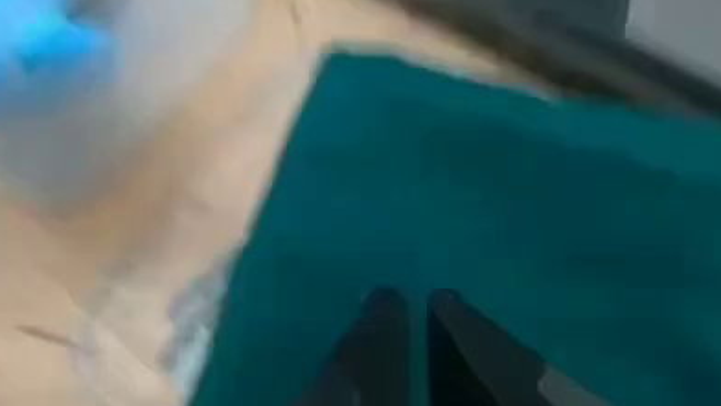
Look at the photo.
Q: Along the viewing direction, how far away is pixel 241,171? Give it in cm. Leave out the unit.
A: 21.3
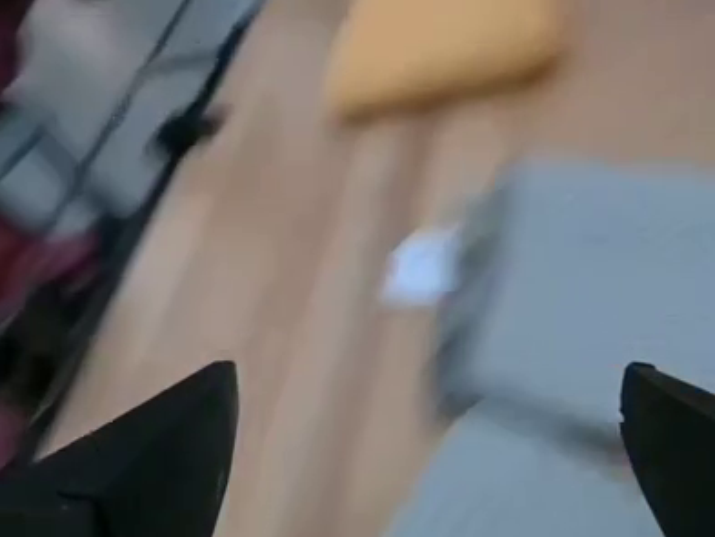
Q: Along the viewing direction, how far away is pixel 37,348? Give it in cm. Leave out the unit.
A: 31.0
